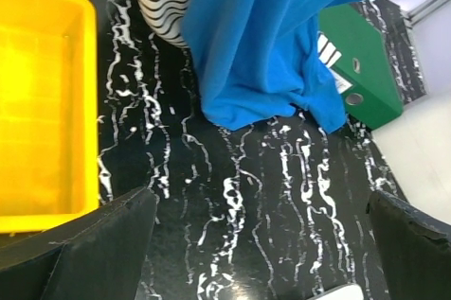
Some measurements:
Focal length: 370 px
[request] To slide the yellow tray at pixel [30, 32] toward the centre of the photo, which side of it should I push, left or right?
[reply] Left.
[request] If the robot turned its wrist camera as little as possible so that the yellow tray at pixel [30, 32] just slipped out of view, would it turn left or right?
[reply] Right.
